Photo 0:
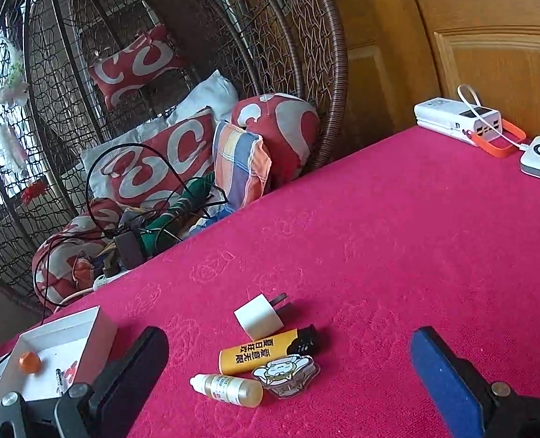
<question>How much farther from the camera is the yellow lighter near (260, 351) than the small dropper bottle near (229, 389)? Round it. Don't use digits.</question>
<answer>Three centimetres.</answer>
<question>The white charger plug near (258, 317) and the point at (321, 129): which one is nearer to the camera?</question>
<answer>The white charger plug near (258, 317).</answer>
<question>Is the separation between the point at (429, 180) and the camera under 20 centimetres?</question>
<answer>No.</answer>
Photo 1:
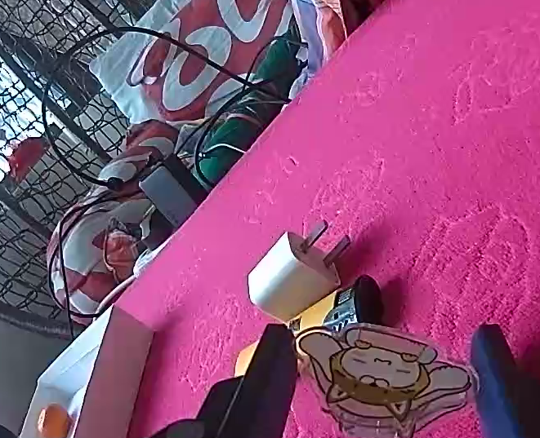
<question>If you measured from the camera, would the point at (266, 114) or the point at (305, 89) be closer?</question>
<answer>The point at (305, 89).</answer>
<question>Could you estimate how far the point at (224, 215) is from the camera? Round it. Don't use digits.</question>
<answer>Forty centimetres.</answer>
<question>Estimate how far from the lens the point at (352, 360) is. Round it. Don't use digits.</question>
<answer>Twelve centimetres.</answer>
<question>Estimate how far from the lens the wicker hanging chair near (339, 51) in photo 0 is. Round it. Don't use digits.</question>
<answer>Forty-two centimetres.</answer>
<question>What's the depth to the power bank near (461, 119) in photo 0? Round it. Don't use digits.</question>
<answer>Thirty-two centimetres.</answer>
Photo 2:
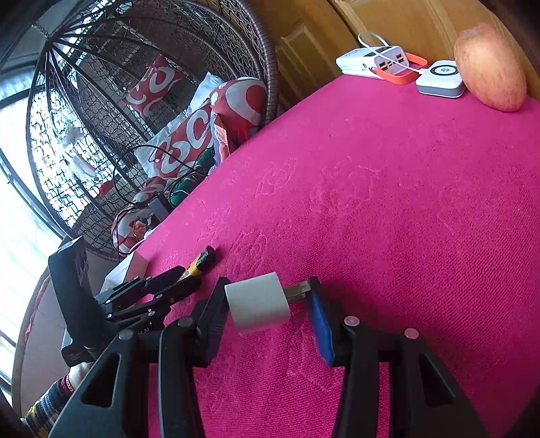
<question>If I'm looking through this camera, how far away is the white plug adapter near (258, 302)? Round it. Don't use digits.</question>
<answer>Ten centimetres.</answer>
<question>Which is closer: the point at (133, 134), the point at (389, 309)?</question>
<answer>The point at (389, 309).</answer>
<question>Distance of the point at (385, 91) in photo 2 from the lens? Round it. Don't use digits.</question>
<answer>Twenty centimetres.</answer>
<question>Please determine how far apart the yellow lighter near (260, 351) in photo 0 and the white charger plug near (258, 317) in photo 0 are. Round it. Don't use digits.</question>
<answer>Three centimetres.</answer>
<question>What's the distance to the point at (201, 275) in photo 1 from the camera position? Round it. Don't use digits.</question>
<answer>Thirty-seven centimetres.</answer>
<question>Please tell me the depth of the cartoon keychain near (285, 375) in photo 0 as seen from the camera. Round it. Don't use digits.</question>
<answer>Seventeen centimetres.</answer>
